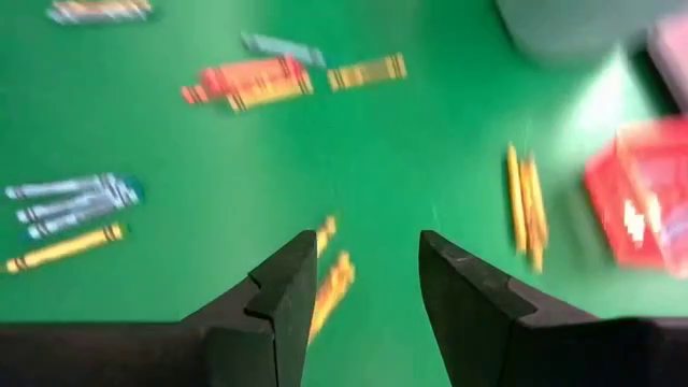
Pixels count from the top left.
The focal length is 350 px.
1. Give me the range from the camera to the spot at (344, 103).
336 mm.
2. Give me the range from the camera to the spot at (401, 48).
365 mm.
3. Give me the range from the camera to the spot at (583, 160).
349 mm.
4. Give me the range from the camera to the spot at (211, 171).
298 mm.
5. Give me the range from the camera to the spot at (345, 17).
369 mm.
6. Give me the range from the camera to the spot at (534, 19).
342 mm.
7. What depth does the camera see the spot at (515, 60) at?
379 mm.
